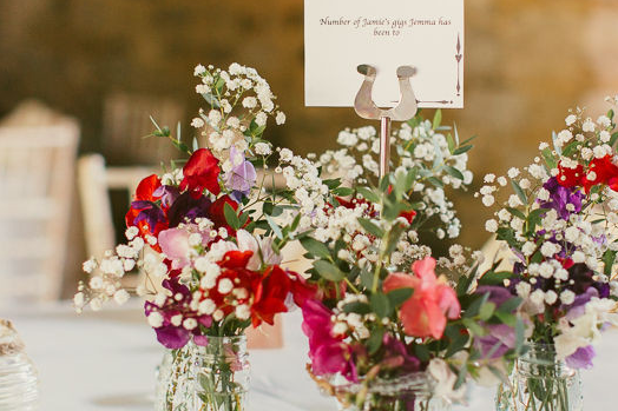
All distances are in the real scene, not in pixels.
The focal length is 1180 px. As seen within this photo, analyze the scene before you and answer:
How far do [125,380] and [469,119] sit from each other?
216 cm

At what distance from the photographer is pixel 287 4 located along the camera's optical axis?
4.23 meters

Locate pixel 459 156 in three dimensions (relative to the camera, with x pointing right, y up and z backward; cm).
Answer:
(13, 4, -105)

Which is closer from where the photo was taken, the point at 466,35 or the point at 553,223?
the point at 553,223

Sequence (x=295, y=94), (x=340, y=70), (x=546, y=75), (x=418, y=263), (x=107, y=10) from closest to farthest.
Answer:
(x=418, y=263)
(x=340, y=70)
(x=546, y=75)
(x=295, y=94)
(x=107, y=10)

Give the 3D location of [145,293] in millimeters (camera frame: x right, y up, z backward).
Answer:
(-141, -76, -1014)

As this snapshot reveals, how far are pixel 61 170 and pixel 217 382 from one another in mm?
2682

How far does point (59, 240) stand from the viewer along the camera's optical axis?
3.64 metres

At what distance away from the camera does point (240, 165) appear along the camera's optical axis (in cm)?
102

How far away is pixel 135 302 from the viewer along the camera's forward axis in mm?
2069

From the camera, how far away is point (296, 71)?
4.15 m

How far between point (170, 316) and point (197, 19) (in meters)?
3.84

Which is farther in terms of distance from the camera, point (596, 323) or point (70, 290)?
point (70, 290)

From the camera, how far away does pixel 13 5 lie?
6.23m

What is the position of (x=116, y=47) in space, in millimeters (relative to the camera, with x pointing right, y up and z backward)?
(-873, 715, -5287)

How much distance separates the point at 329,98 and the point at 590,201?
10.9 inches

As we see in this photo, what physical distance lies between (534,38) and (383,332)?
2512mm

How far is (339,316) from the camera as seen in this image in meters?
0.89

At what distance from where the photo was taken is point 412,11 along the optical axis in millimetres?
1106

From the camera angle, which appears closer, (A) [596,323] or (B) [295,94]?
(A) [596,323]

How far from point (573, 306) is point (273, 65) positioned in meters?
3.38

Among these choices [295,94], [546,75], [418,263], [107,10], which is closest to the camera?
[418,263]

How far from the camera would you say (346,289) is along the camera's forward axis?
94 centimetres
